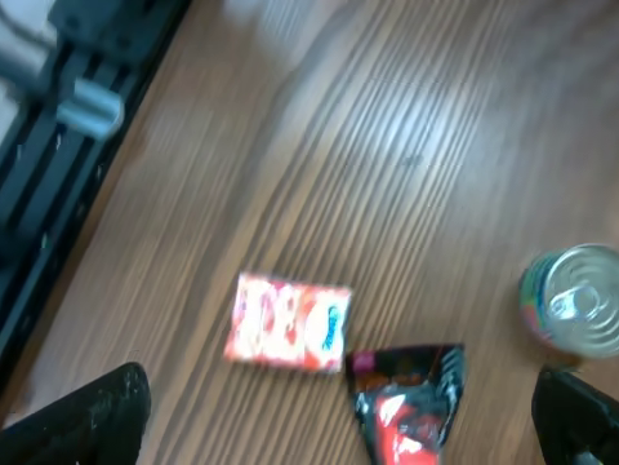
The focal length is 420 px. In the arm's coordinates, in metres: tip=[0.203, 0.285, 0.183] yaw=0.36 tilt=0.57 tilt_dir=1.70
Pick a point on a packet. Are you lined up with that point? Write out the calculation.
Packet: pixel (289, 314)
Spot straight below the gripper: (302, 321)
Gap right in the image ≈ -0.008 m
Gap up in the image ≈ 0.004 m
Image right, in the arm's axes = (cos(yaw), sin(yaw)) = (cos(0.36), sin(0.36)) = (0.936, 0.352)
Image up, in the arm's axes = (-sin(yaw), cos(yaw)) = (-0.352, 0.936)
Move = gap right · image right + gap up · image up = -0.008 · (0.936, 0.352) + 0.004 · (-0.352, 0.936) = (-0.009, 0.001) m
Goal = tip + move = (0.203, 0.285) + (-0.009, 0.001) = (0.194, 0.286) m
Length of the move = √((-0.009)² + 0.001²) = 0.009 m
Lined up (within 0.02 m)? 0.009 < 0.02, so yes
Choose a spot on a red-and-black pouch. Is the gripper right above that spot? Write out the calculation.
Red-and-black pouch: pixel (406, 379)
Spot straight below the gripper: (302, 321)
Gap right in the image ≈ 0.070 m
Gap up in the image ≈ -0.038 m
Image right, in the arm's axes = (cos(yaw), sin(yaw)) = (cos(0.36), sin(0.36)) = (0.936, 0.352)
Image up, in the arm's axes = (-sin(yaw), cos(yaw)) = (-0.352, 0.936)
Move = gap right · image right + gap up · image up = 0.070 · (0.936, 0.352) + (-0.038) · (-0.352, 0.936) = (0.079, -0.011) m
Goal = tip + move = (0.203, 0.285) + (0.079, -0.011) = (0.282, 0.274) m
Length of the move = √(0.079² + (-0.011)²) = 0.080 m
Lined up (within 0.02 m)? 0.080 ≥ 0.02, so no
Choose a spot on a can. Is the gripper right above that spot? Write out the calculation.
Can: pixel (582, 291)
Spot straight below the gripper: (302, 321)
Gap right in the image ≈ 0.187 m
Gap up in the image ≈ 0.019 m
Image right, in the arm's axes = (cos(yaw), sin(yaw)) = (cos(0.36), sin(0.36)) = (0.936, 0.352)
Image up, in the arm's axes = (-sin(yaw), cos(yaw)) = (-0.352, 0.936)
Move = gap right · image right + gap up · image up = 0.187 · (0.936, 0.352) + 0.019 · (-0.352, 0.936) = (0.168, 0.084) m
Goal = tip + move = (0.203, 0.285) + (0.168, 0.084) = (0.371, 0.369) m
Length of the move = √(0.168² + 0.084²) = 0.188 m
Lined up (within 0.02 m)? 0.188 ≥ 0.02, so no
